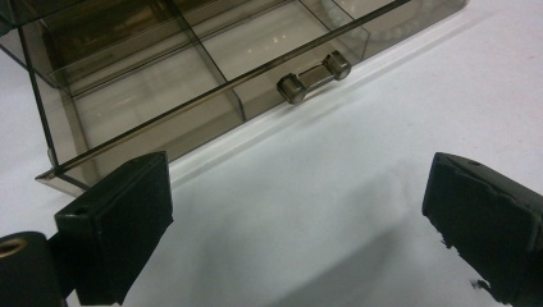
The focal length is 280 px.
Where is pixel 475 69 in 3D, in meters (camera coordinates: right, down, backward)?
(0.106, -0.044, -0.143)

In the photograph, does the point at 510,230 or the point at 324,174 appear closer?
the point at 510,230

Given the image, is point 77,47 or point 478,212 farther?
point 77,47

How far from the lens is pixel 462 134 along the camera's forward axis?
0.418ft

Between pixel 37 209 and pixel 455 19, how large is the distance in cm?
24.0

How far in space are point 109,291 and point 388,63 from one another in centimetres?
15.5

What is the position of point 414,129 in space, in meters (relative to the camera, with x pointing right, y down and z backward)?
(0.067, -0.011, -0.130)

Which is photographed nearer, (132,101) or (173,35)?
(132,101)

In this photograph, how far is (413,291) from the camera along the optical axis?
0.101m

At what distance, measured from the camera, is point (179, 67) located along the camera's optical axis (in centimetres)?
15.9

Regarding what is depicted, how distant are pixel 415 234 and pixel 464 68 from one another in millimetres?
95

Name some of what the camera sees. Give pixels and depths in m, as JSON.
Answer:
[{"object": "small metal bar handle", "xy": [314, 76], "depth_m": 0.127}]

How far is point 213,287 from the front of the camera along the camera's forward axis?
0.348 feet

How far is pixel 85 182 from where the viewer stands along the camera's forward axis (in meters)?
0.106

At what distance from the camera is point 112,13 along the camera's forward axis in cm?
18.0

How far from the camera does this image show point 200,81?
15.3cm

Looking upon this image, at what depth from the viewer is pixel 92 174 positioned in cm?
10.8

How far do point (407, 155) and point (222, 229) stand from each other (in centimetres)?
8.8
